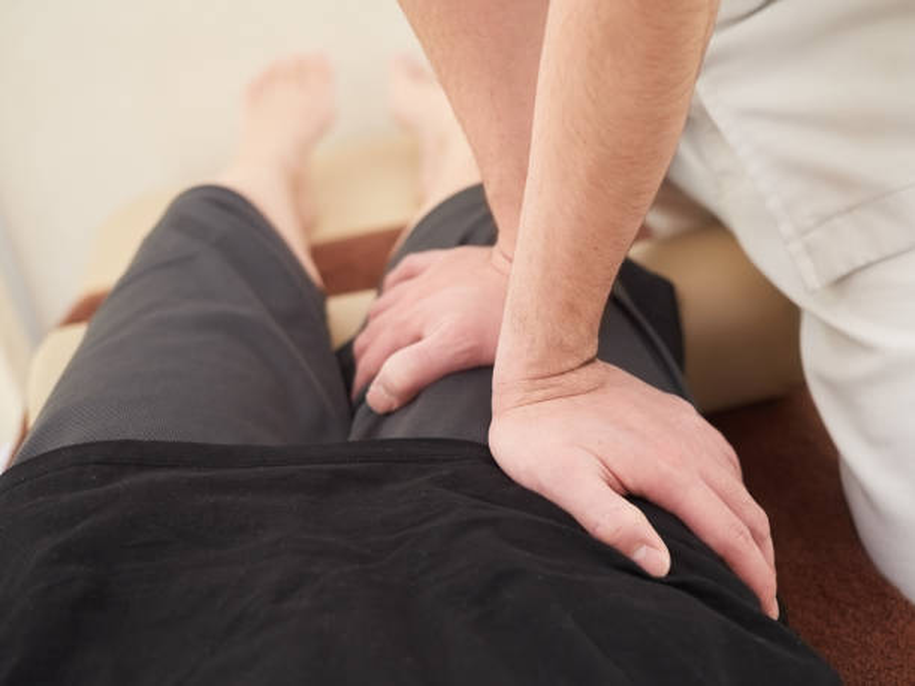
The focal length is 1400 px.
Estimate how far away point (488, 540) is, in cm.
73.0
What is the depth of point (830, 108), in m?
0.87
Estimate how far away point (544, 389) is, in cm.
81.8
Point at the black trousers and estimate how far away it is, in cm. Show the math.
Pixel: (278, 343)
Edges: (76, 351), (678, 320)
Size in the image = √((678 − 76)² + (351 − 320)²) = 603 px
Real size ≈ 42.0 cm
Distance = focal length × real size / size in the image = 1400 × 42.0 / 603 = 97.5 cm
